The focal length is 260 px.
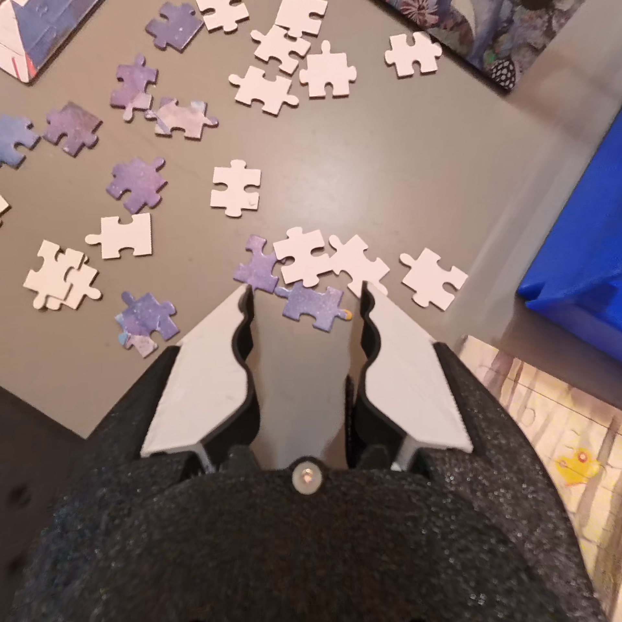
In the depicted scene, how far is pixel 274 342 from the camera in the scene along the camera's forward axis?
0.16m

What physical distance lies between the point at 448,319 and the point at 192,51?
25.4 cm

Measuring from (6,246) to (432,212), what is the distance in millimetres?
277

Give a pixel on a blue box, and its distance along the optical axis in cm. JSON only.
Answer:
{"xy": [579, 242], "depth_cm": 13.4}

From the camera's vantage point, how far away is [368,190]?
172 mm

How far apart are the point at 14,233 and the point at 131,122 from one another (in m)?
0.11

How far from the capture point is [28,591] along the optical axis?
0.135 feet

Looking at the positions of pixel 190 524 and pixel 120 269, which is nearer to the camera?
pixel 190 524

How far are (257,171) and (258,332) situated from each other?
10.6 cm

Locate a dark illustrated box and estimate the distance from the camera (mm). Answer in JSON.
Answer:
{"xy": [498, 30], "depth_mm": 162}

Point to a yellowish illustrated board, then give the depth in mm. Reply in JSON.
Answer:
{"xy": [555, 437], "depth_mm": 152}

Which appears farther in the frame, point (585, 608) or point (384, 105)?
point (384, 105)

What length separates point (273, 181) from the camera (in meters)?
0.17

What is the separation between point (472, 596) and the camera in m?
0.04

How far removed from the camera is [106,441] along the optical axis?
62 mm

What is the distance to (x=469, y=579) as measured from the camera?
40 mm

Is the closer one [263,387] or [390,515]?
[390,515]

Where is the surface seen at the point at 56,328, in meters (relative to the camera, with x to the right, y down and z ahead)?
(-0.158, 0.011, 0.162)

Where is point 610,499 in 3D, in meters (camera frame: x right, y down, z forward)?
(0.170, 0.107, 0.148)

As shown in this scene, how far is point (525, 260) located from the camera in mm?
166
